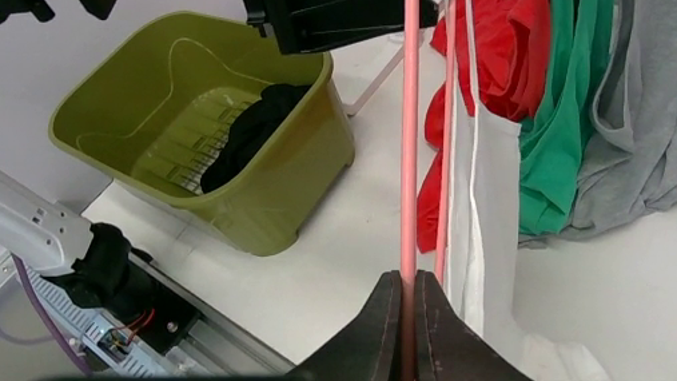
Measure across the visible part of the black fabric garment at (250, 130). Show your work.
Actual span ~ 19.1 cm
Opposite edges: (202, 189), (289, 85)
Span in pixels = sqrt((289 - 202)**2 + (189 - 85)**2) = 136 px
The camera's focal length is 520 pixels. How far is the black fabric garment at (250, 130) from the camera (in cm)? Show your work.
Depth = focal length * actual span / span in pixels = 520 * 19.1 / 136 = 73.0 cm
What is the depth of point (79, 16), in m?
0.795
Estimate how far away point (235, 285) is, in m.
0.692
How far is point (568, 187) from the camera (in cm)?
58.5
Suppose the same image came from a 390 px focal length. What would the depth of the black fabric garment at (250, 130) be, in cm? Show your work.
Depth = focal length * actual span / span in pixels = 390 * 19.1 / 136 = 54.8 cm
